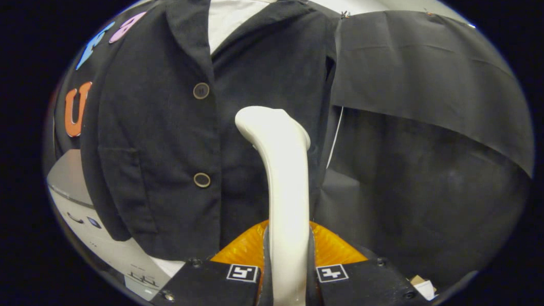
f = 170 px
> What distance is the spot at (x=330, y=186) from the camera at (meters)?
around 0.808 meters
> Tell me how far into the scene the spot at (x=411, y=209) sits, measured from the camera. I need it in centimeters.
around 40.1 centimeters
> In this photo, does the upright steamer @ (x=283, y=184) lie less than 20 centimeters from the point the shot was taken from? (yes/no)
yes
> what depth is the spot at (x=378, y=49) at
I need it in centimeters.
around 44.6 centimeters
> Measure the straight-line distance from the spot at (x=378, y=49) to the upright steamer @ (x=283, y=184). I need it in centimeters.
around 75.6 centimeters
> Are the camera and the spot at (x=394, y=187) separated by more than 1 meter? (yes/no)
no
